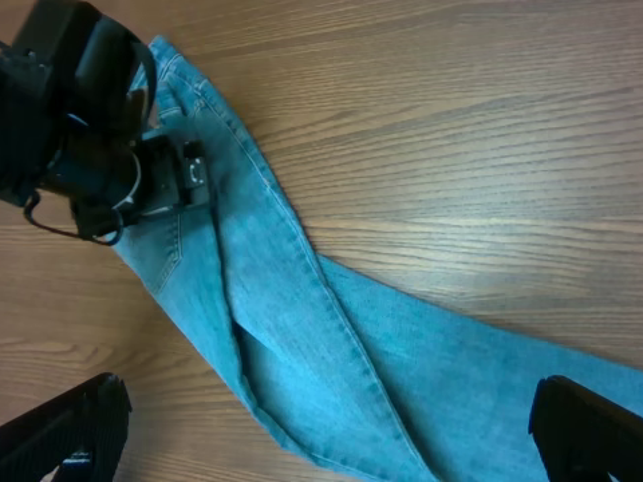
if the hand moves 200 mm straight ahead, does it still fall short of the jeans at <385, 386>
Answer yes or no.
Yes

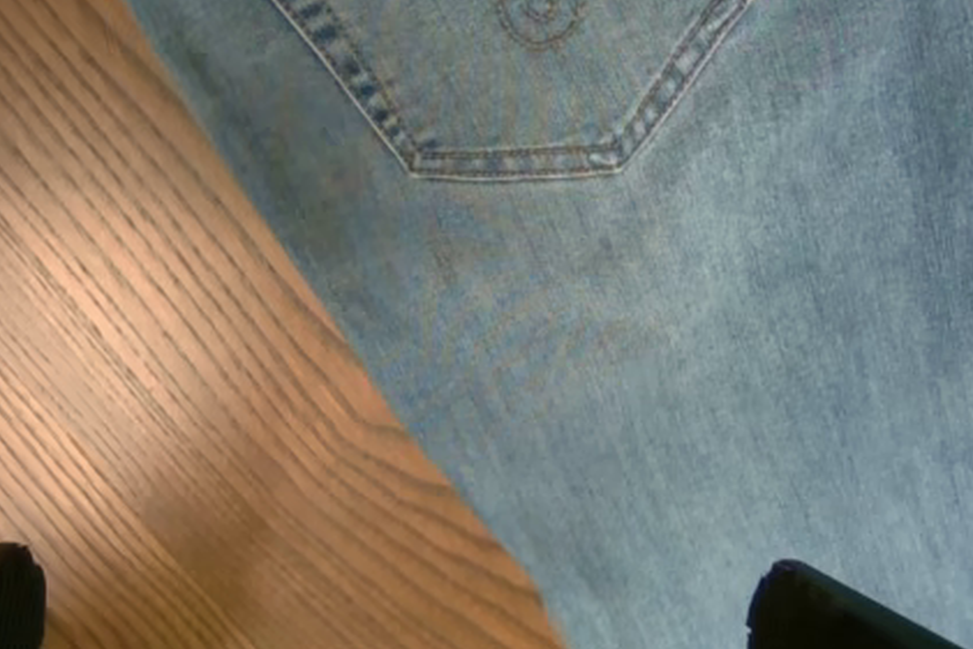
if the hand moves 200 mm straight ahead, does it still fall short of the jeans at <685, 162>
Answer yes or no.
No

